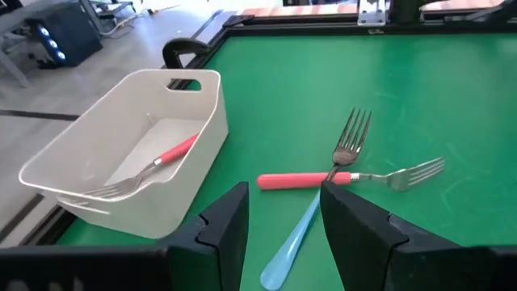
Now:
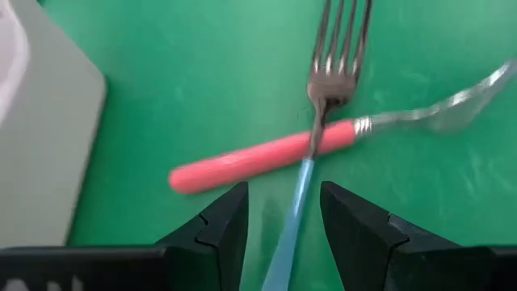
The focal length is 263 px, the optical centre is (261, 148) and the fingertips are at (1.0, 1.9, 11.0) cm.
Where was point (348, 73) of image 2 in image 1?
[354, 151]
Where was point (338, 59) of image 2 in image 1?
[351, 143]
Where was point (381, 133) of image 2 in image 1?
[363, 182]
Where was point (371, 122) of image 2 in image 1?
[359, 175]
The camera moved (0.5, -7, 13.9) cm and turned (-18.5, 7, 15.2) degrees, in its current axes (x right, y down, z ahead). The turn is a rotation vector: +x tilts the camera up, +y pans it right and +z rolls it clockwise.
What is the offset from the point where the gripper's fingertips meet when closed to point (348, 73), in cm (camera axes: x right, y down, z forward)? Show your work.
Same point in image 1: (354, 151)
Lens distortion: small
With the camera's turn undone = (354, 151) rotated by (18.5, -7, -15.2) degrees = (310, 44)
Disparity in x = 310 − 348 = -38 px
Pixels from centre = 310 − 261 = 49 px
Depth = (focal length × move right − pixels from centre × move ahead) ÷ disparity = (263 × 0.5 − 49 × 13.9) ÷ (-38) = (131.5 − 681.1) ÷ (-38) = -549.6 ÷ (-38) = 14.5 cm
Right of the camera = (x − centre x) × depth ÷ focal length = (348 − 261) × 14.5 ÷ 263 = 4.8 cm
Down from the camera = (y − centre y) × depth ÷ focal length = (73 − 148) × 14.5 ÷ 263 = -4.1 cm
Offset = (right, down, depth) − fingertips = (4.8, -4.1, 14.5) − (1.0, 1.9, 11.0) = (3.8, -6.0, 3.5) cm
If I closed now, would that point be between the fingertips? no
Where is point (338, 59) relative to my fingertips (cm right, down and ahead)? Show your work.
Same point in image 1: (351, 143)
Lens distortion: small
With the camera's turn undone = (351, 143) rotated by (18.5, -7, -15.2) degrees = (306, 36)
Disparity in x = 306 − 338 = -32 px
Pixels from centre = 306 − 261 = 45 px
Depth = (focal length × move right − pixels from centre × move ahead) ÷ disparity = (263 × 0.5 − 45 × 13.9) ÷ (-32) = (131.5 − 625.5) ÷ (-32) = -494 ÷ (-32) = 15.4 cm
Right of the camera = (x − centre x) × depth ÷ focal length = (338 − 261) × 15.4 ÷ 263 = 4.5 cm
Down from the camera = (y − centre y) × depth ÷ focal length = (59 − 148) × 15.4 ÷ 263 = -5.2 cm
Offset = (right, down, depth) − fingertips = (4.5, -5.2, 15.4) − (1.0, 1.9, 11.0) = (3.5, -7.1, 4.4) cm
If I closed now, would that point be between the fingertips? no
